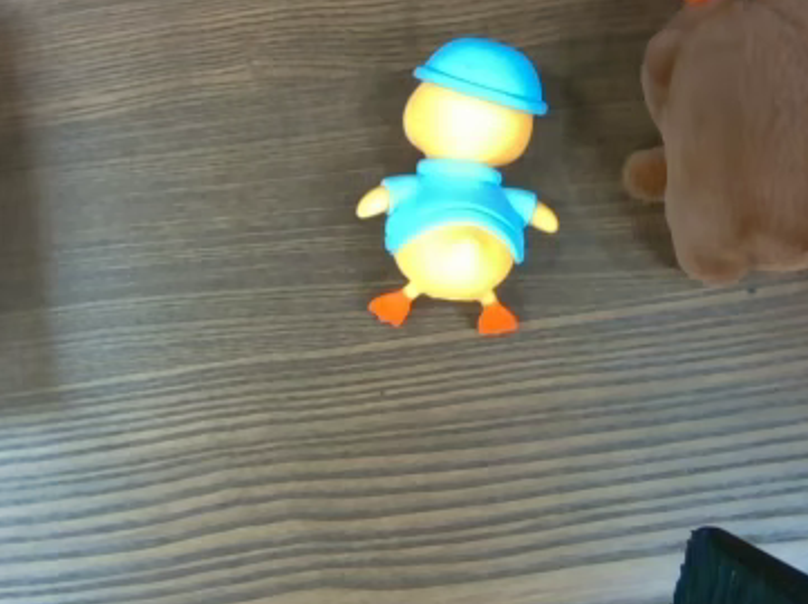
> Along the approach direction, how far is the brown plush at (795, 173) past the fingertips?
around 0.162m
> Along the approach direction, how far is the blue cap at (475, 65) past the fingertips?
around 0.211m
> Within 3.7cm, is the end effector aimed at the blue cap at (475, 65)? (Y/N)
N
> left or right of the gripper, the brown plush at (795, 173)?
right
